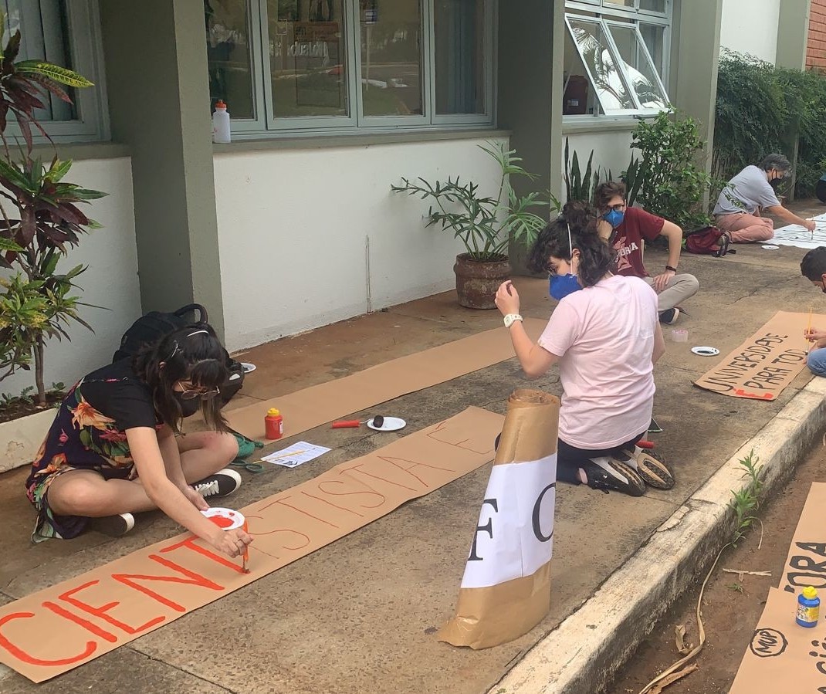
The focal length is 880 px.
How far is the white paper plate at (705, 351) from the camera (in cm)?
580.9
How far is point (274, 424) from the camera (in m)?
4.363
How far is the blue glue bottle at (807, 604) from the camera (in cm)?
290.6
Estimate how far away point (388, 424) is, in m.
4.508
